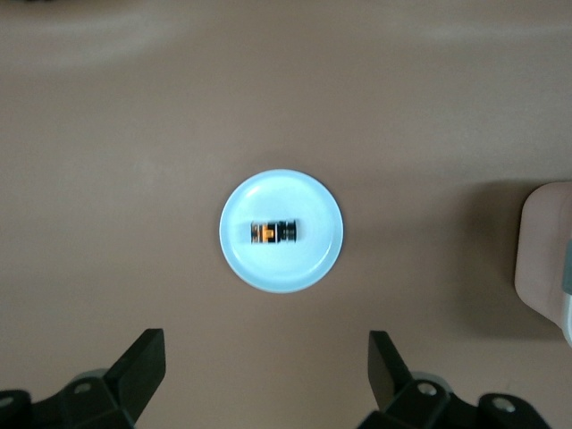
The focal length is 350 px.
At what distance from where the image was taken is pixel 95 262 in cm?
54.3

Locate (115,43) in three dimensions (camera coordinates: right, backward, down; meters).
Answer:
(-0.254, -0.504, -0.257)

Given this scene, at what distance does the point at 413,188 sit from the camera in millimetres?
529

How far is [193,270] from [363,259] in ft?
0.88

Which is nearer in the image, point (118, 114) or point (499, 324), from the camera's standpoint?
point (118, 114)

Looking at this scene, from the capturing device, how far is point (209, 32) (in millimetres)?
502

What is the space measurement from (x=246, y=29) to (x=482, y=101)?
1.199 feet

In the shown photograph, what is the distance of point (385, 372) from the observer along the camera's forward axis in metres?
0.12

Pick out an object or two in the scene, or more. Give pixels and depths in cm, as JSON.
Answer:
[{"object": "orange switch", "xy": [275, 232], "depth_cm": 51.7}]

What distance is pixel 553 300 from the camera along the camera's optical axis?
436 millimetres

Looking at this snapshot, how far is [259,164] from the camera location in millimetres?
525

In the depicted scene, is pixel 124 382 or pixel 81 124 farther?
pixel 81 124

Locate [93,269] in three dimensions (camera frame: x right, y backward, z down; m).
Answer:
(-0.309, -0.544, 0.081)

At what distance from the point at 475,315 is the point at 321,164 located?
0.35m

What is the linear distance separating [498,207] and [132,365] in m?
0.56

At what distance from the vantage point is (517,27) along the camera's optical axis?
50.1 centimetres

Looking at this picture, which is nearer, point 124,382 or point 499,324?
point 124,382

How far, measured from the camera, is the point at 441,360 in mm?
565
